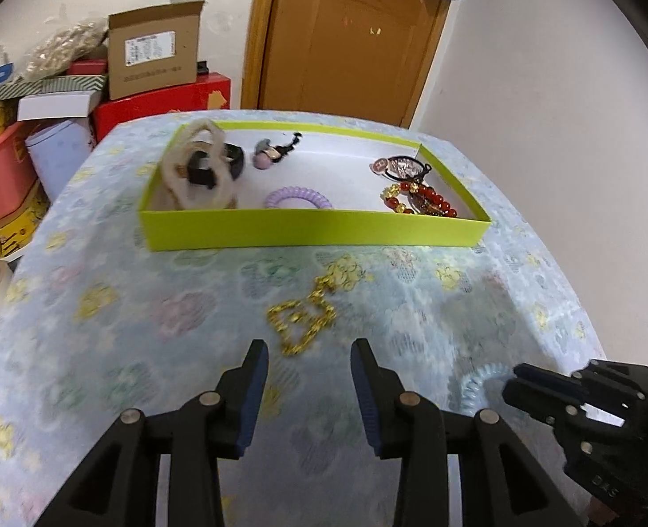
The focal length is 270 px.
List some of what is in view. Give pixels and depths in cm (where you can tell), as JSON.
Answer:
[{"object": "gold chain", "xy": [306, 321]}, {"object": "shallow lime-green tray", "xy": [312, 230], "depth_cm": 17.7}, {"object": "round tabletop", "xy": [90, 326], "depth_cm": 11.1}]

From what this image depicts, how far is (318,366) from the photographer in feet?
0.435

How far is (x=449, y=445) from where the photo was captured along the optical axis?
6.3 cm

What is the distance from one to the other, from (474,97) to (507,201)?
1.072m

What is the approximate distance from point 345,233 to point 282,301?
0.215ft

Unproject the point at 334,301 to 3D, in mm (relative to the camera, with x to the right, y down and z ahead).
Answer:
(7, 23, 163)

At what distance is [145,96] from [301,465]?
79.6 cm

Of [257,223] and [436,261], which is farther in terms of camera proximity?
[436,261]

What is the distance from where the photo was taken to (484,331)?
0.560 feet

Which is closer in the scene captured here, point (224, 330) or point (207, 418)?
point (207, 418)

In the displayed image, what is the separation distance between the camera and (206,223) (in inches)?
5.98

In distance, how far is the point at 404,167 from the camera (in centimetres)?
29.2

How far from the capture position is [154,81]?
1.610 ft

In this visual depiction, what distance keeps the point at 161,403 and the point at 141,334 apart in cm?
4.1

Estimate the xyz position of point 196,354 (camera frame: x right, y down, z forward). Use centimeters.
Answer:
(-6.4, 4.6, 12.1)

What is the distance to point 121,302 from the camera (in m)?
0.127

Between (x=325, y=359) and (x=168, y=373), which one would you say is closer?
(x=168, y=373)

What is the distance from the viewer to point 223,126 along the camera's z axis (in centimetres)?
24.1
